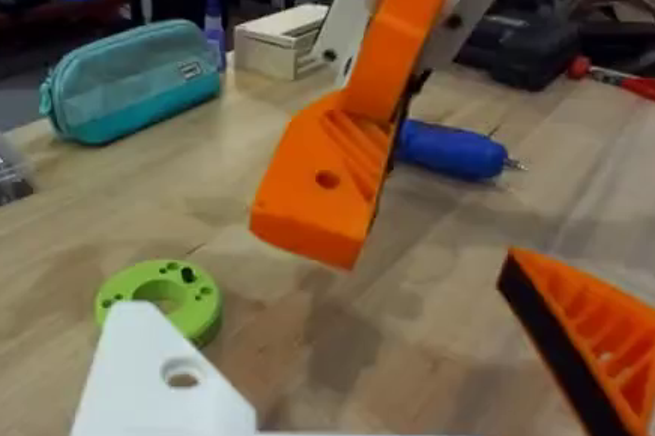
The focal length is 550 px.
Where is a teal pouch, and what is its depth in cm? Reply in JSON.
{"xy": [131, 75], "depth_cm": 62.7}
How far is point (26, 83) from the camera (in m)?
1.60
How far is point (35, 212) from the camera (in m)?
0.50
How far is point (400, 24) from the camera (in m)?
0.19
